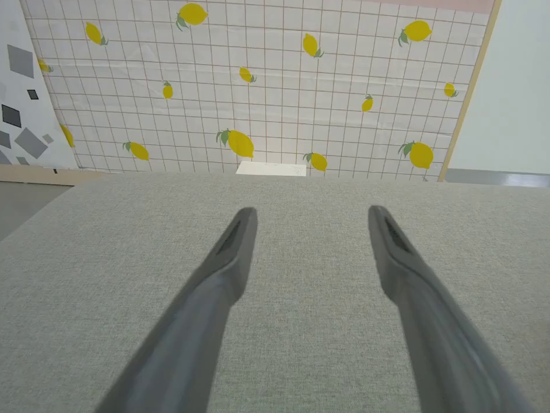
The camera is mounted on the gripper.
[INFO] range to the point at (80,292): 25.1 cm
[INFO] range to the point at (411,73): 74.4 cm
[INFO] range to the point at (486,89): 89.7 cm
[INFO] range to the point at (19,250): 30.7 cm
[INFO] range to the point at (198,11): 71.8 cm
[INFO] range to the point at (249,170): 91.9 cm
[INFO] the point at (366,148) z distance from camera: 88.0 cm
